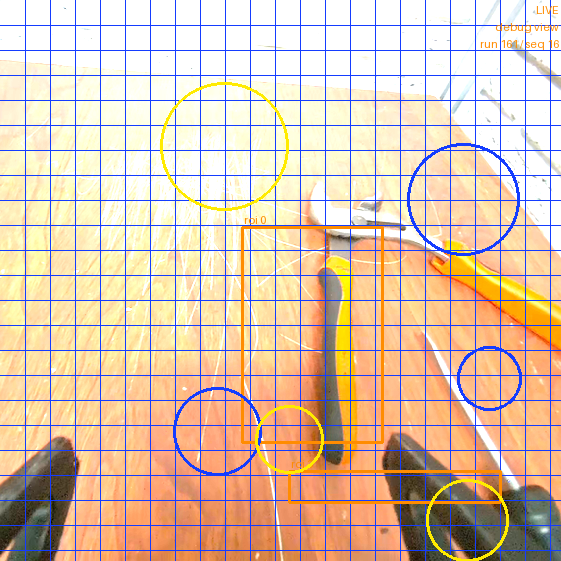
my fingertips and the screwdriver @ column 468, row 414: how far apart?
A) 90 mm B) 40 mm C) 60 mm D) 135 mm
D) 135 mm
